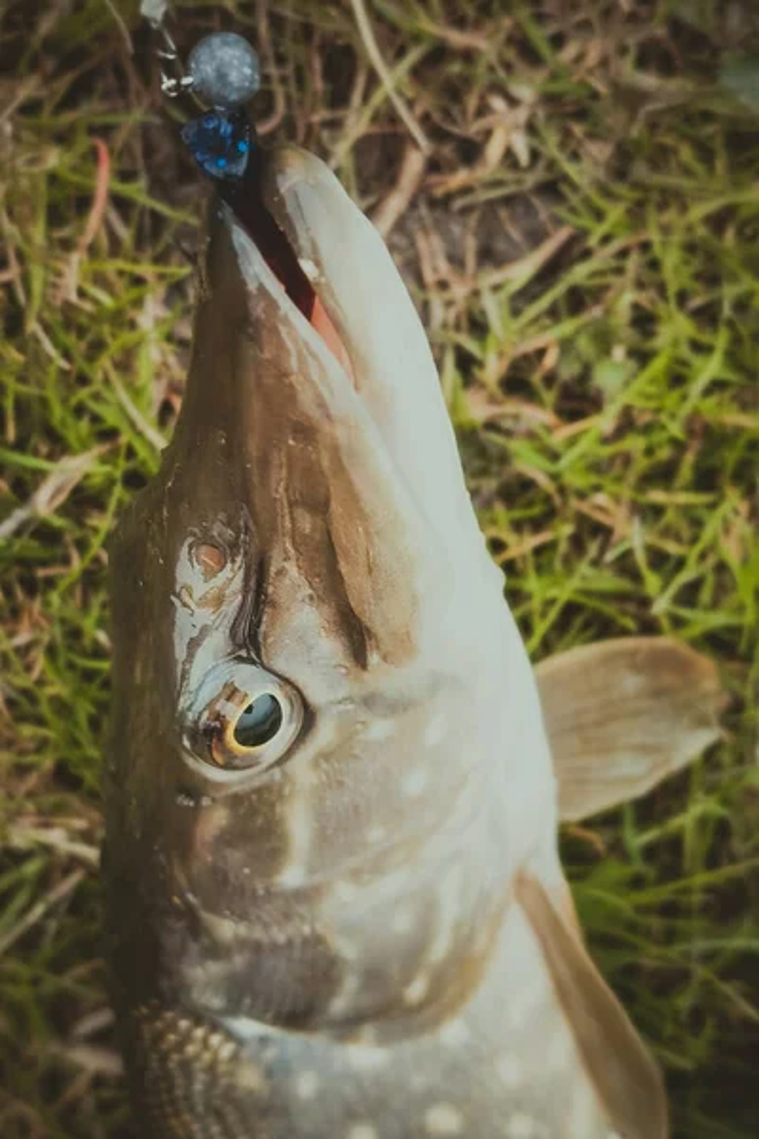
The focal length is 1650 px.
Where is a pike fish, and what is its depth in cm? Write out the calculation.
Position in the image: (353, 741)
Opposite edges: (270, 156), (414, 1136)
Apparent size = sqrt((414 - 270)**2 + (1136 - 156)**2) = 991 px
Actual size ~ 18.3 cm
Depth = focal length * actual size / apparent size = 1650 * 18.3 / 991 = 30.5 cm
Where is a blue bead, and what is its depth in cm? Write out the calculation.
Position in the image: (219, 143)
Opposite edges: (202, 116), (241, 175)
Apparent size = sqrt((241 - 202)**2 + (175 - 116)**2) = 71 px
Actual size ~ 1.2 cm
Depth = focal length * actual size / apparent size = 1650 * 1.2 / 71 = 27.9 cm
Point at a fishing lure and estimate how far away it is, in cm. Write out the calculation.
Position in the image: (222, 97)
Opposite edges: (209, 37), (226, 181)
Apparent size = sqrt((226 - 209)**2 + (181 - 37)**2) = 145 px
Actual size ~ 2.5 cm
Depth = focal length * actual size / apparent size = 1650 * 2.5 / 145 = 28.4 cm
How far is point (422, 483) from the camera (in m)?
0.286
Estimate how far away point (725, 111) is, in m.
0.406
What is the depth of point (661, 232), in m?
0.414
